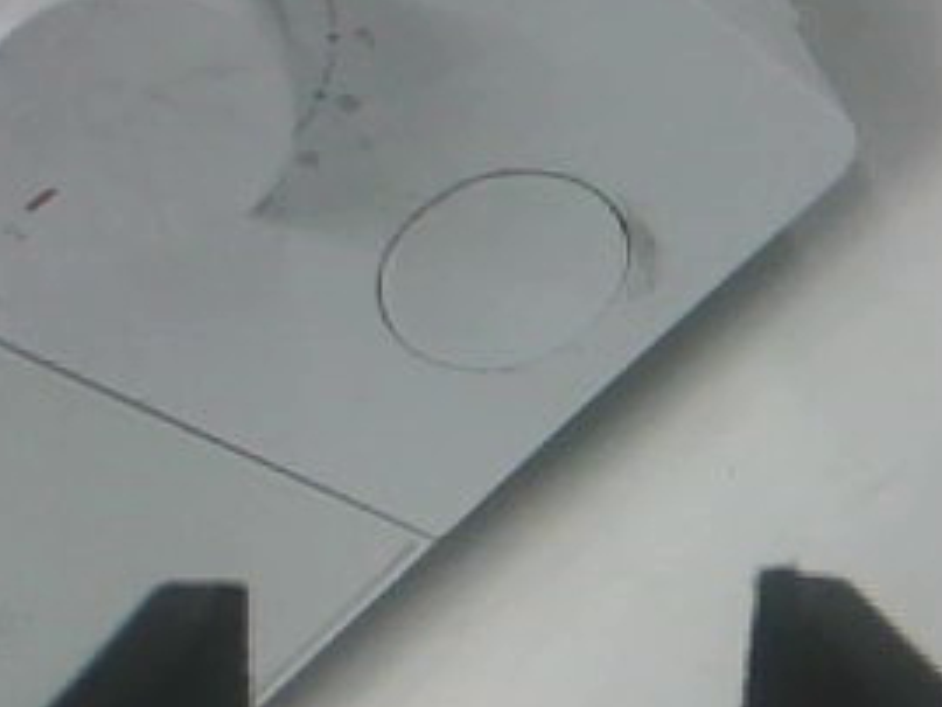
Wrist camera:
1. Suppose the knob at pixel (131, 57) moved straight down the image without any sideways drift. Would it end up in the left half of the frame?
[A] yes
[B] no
A
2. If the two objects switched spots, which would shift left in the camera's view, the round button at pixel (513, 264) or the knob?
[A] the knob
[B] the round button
B
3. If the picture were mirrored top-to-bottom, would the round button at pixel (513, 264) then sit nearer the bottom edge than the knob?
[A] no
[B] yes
A
